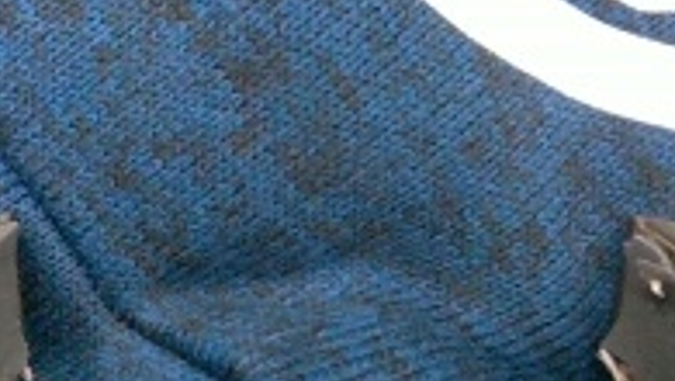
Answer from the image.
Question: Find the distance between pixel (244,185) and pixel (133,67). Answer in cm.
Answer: 3

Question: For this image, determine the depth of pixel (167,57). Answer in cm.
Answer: 12

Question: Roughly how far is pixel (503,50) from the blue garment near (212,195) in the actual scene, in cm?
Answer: 5

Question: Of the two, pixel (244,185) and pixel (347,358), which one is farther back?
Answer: pixel (244,185)

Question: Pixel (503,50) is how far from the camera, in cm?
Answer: 13

